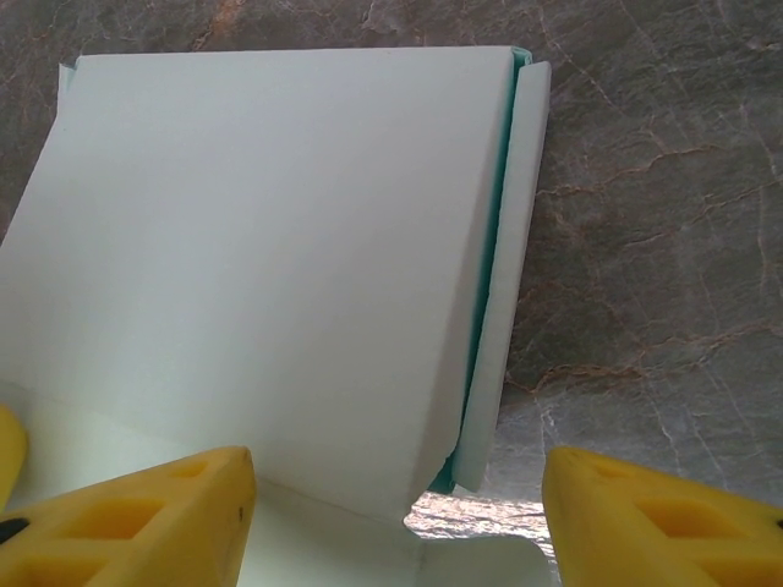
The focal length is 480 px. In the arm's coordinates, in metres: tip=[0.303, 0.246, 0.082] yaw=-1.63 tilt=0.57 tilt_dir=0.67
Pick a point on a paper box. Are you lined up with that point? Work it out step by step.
Paper box: at (262, 251)
Where the gripper would land: (398, 469)
Error right in the image: about -0.040 m
Error up in the image: about 0.044 m
Image right, in the arm's axes = (cos(yaw), sin(yaw)) = (cos(-1.63), sin(-1.63)) = (-0.059, -0.998)
Image up, in the arm's axes = (-sin(yaw), cos(yaw)) = (0.998, -0.059)
Move = error right * image right + error up * image up = -0.040 * (-0.059, -0.998) + 0.044 * (0.998, -0.059) = (0.046, 0.037) m
Goal = tip + move = (0.303, 0.246) + (0.046, 0.037) = (0.349, 0.283) m
Length of the move = sqrt(0.046^2 + 0.037^2) = 0.059 m
Lined up (within 0.02 m)? 0.059 >= 0.02, so no
